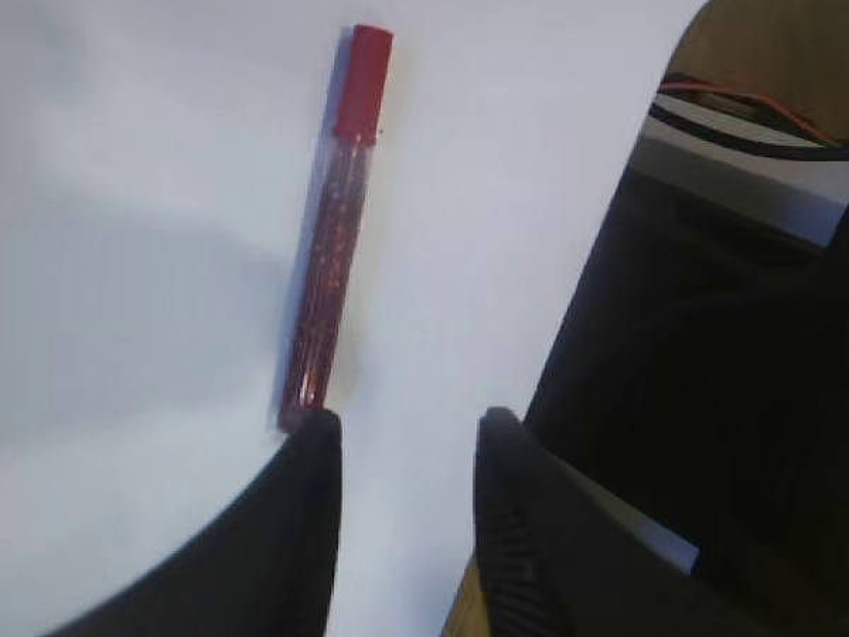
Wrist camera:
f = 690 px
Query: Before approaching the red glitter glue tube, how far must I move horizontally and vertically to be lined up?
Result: left: 22 mm / up: 11 mm
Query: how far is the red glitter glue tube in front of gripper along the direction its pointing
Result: 95 mm
